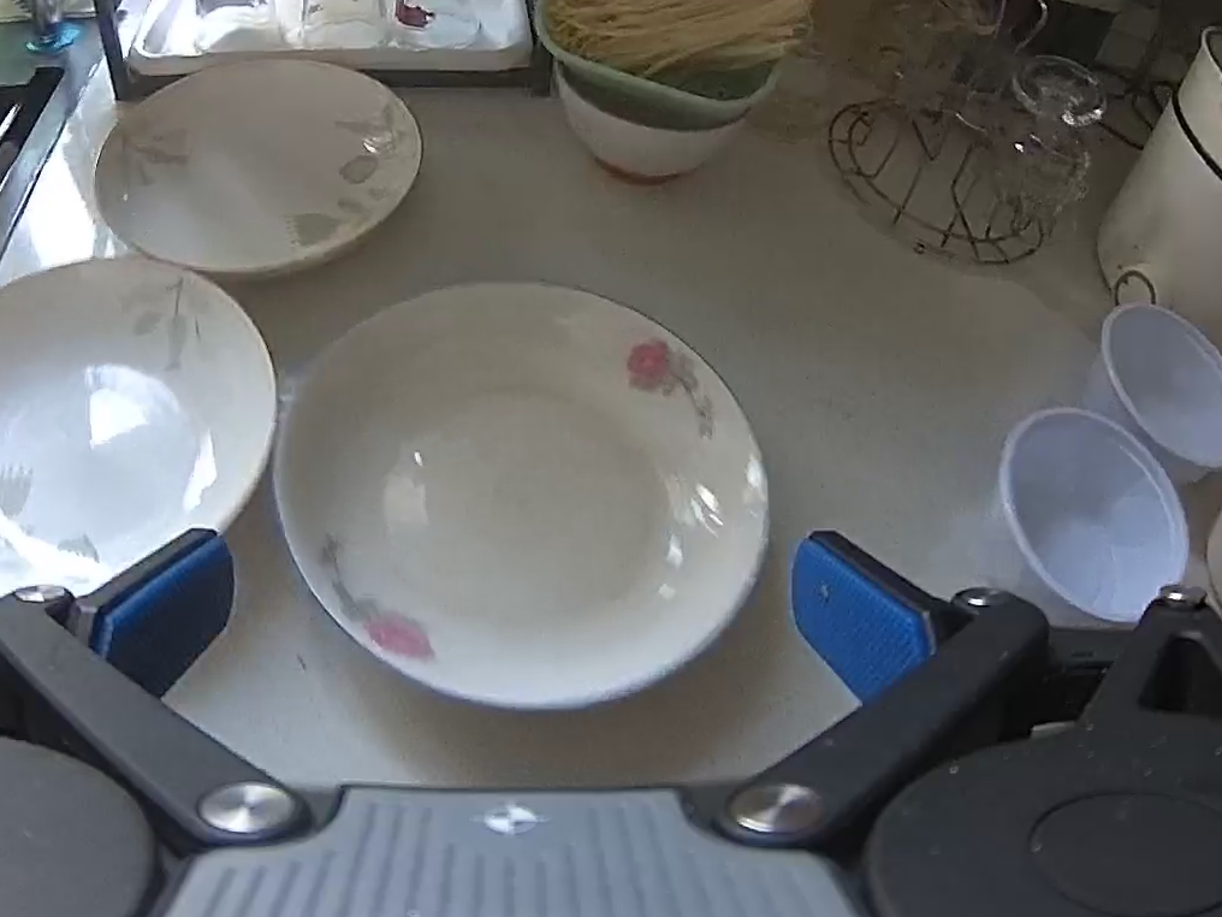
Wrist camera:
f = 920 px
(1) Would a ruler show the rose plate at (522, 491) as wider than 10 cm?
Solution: yes
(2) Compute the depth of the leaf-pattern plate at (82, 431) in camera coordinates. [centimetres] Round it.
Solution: 40 cm
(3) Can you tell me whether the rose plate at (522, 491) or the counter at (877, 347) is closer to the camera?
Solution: the rose plate
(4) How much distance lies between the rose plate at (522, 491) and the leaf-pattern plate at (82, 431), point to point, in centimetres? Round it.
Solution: 21 cm
